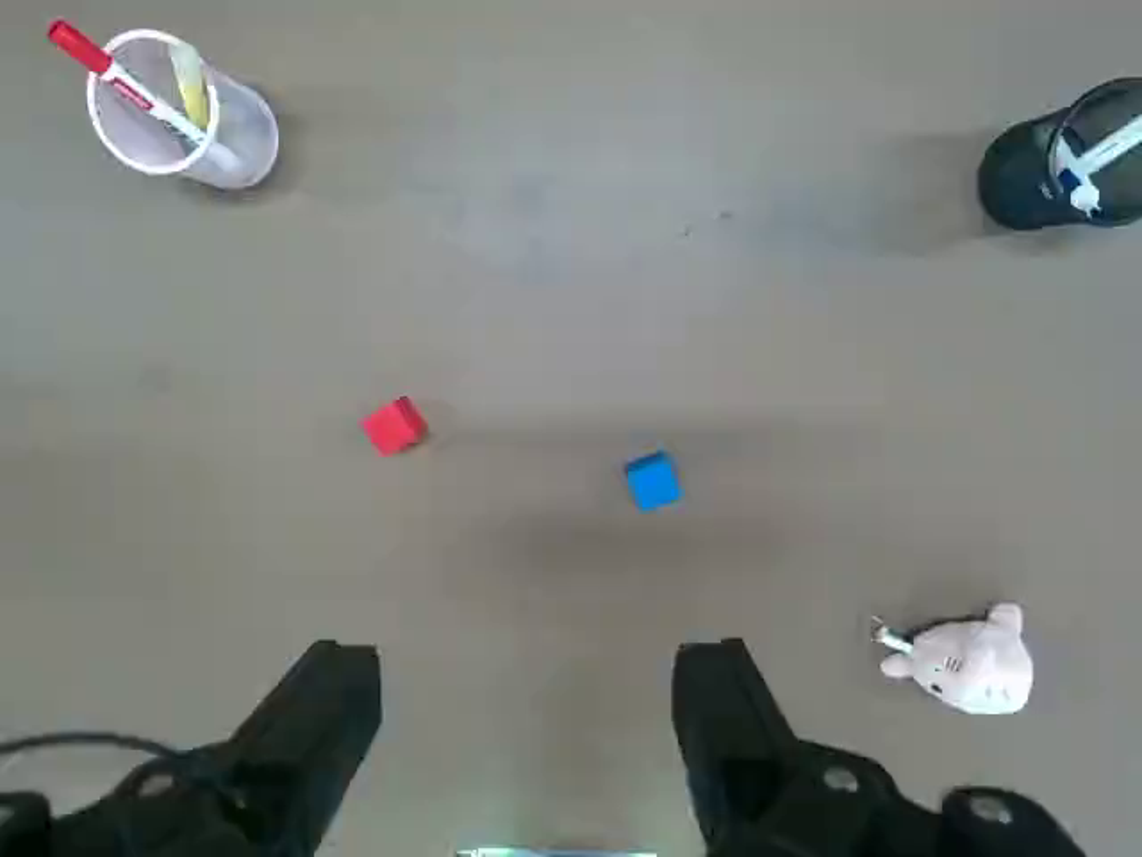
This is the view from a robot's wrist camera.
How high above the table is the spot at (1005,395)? Around 0.0 inches
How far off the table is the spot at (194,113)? Around 2.5 inches
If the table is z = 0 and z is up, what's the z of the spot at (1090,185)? Around 3.0 inches
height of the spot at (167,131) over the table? Around 1.9 inches
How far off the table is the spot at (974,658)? Around 2.1 inches
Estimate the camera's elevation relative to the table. Around 22.7 inches
